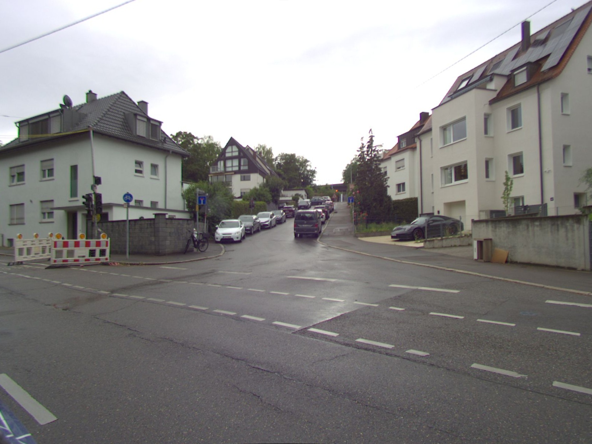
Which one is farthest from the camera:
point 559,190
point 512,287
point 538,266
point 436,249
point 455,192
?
point 455,192

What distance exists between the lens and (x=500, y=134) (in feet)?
82.2

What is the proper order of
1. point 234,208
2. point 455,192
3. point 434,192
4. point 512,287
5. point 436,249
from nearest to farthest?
point 512,287 → point 436,249 → point 455,192 → point 434,192 → point 234,208

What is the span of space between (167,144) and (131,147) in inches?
146

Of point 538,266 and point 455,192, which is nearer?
point 538,266

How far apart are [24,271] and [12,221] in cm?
1978

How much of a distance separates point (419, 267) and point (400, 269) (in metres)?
0.73

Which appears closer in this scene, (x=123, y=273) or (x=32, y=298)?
(x=32, y=298)

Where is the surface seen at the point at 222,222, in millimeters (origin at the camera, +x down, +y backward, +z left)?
(67, -25914, 5178)

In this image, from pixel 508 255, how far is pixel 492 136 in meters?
15.8

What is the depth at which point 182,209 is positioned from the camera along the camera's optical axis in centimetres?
3099

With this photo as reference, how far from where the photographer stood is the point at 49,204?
26.3 meters

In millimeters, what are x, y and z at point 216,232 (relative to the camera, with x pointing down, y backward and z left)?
(776, -27806, 6023)

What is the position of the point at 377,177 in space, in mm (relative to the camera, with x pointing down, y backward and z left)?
(-3751, -31905, -6964)

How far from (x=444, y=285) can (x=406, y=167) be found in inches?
1505

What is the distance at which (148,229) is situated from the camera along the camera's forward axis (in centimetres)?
1757

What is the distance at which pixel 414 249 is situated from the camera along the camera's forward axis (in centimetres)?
1756

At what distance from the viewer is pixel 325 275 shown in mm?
10516

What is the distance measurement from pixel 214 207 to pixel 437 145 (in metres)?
17.7

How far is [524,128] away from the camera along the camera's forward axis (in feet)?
76.6

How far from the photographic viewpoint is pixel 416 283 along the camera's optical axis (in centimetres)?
871

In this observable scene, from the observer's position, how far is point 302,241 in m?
27.0

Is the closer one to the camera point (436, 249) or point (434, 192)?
point (436, 249)
